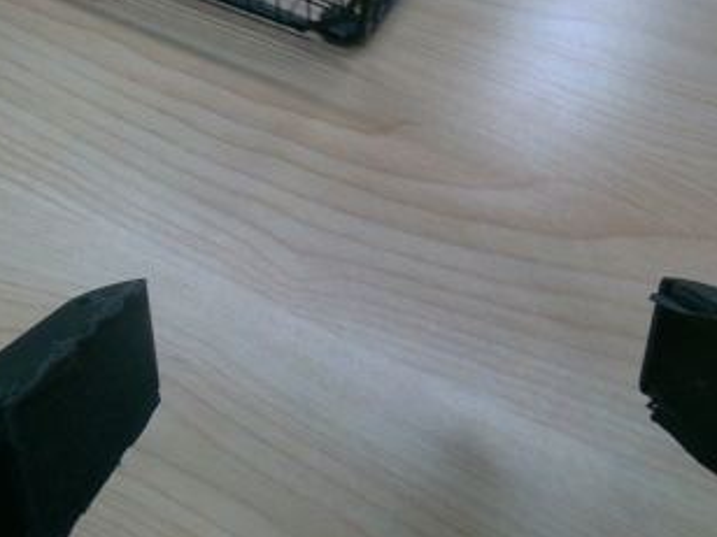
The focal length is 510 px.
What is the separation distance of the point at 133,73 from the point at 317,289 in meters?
0.110

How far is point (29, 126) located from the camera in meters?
0.168

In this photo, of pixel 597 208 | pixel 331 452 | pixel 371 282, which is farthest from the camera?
pixel 597 208

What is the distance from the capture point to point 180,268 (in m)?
0.149

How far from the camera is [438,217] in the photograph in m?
0.165

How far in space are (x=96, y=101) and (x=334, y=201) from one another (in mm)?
92

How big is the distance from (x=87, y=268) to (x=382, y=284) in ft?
0.284

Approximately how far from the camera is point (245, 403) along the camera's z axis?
0.133 meters

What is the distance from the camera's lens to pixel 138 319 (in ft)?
0.257

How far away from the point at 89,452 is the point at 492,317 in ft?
0.369

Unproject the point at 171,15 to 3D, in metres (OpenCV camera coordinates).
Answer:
(-0.074, -0.101, 0.198)

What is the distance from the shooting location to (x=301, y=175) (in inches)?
6.62

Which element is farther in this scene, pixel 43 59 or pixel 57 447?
pixel 43 59

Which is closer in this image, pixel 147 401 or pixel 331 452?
pixel 147 401

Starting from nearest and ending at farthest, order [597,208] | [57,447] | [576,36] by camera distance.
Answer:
[57,447], [597,208], [576,36]

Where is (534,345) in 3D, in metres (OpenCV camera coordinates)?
(0.051, 0.022, 0.148)

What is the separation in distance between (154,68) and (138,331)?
0.464 feet

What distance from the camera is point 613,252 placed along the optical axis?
0.165 m

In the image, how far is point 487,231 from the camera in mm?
164

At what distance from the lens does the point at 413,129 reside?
0.597ft

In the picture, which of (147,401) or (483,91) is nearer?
(147,401)

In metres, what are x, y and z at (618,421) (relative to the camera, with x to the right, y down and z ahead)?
(0.071, 0.042, 0.139)

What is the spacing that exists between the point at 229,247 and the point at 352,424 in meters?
0.064
